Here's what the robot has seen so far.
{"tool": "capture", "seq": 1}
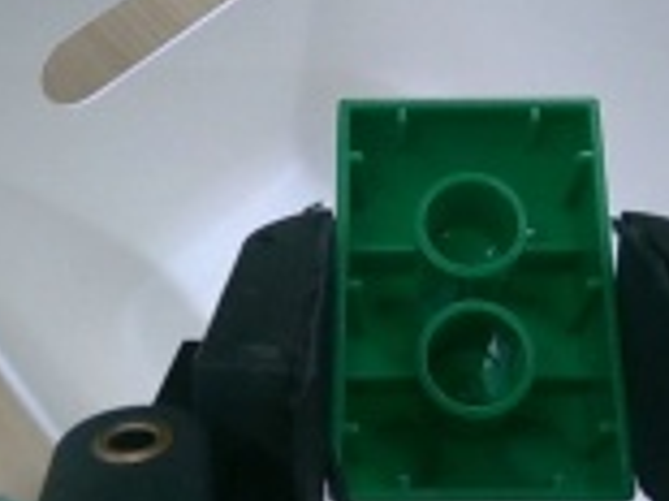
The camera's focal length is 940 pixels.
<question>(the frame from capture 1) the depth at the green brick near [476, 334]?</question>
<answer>97 mm</answer>
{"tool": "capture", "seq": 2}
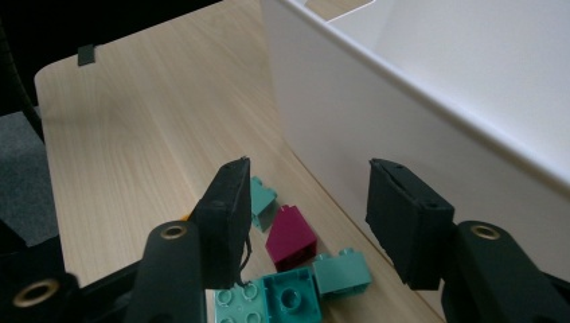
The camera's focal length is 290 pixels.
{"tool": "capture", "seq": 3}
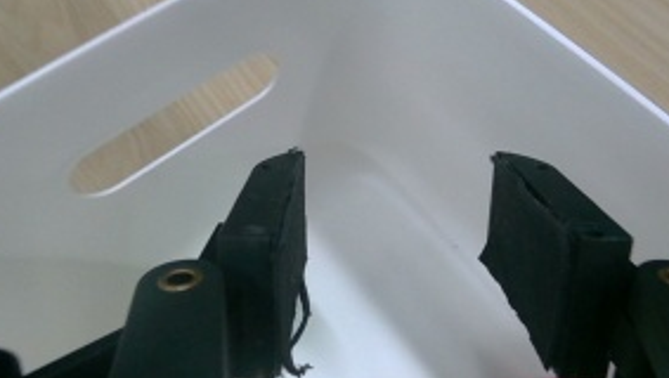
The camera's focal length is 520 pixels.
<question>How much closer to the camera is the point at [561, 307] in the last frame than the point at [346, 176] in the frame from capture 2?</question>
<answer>107 mm</answer>
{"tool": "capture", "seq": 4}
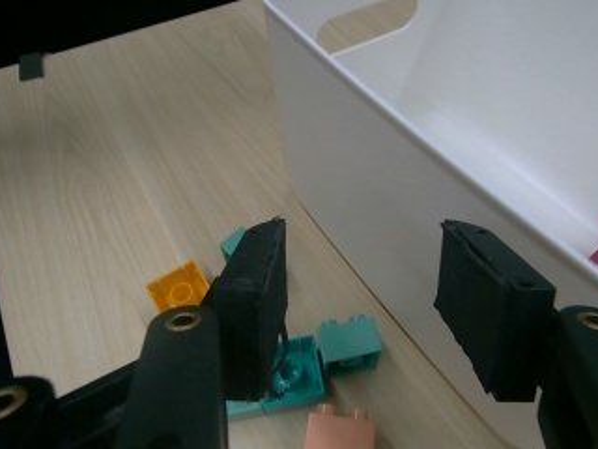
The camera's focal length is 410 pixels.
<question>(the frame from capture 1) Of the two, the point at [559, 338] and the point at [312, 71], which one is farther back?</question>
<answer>The point at [312, 71]</answer>
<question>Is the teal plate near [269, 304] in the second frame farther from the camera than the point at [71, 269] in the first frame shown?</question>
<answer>No</answer>
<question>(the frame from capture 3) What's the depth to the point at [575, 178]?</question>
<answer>164 mm</answer>
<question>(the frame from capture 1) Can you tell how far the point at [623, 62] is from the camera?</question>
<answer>270 mm</answer>
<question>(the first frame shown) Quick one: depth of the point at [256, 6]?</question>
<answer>304 mm</answer>
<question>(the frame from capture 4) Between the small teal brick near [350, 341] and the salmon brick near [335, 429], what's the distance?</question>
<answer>42 mm</answer>
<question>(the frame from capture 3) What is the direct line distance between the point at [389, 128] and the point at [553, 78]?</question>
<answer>96 mm</answer>
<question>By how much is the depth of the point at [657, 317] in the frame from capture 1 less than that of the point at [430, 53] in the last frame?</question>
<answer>217 mm</answer>
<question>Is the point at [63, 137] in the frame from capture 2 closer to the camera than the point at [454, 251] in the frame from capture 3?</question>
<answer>No</answer>
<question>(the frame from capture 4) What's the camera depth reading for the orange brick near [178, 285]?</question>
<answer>247 mm</answer>
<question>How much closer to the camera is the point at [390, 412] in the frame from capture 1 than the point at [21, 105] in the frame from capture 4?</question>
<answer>290 mm</answer>
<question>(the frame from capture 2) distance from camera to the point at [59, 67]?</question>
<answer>374 mm</answer>
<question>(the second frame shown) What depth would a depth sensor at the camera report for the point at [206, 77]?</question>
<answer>341 mm</answer>
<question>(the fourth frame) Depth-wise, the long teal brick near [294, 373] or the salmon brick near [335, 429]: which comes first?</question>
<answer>The salmon brick</answer>
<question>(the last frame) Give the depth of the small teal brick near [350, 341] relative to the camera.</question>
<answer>210 mm</answer>
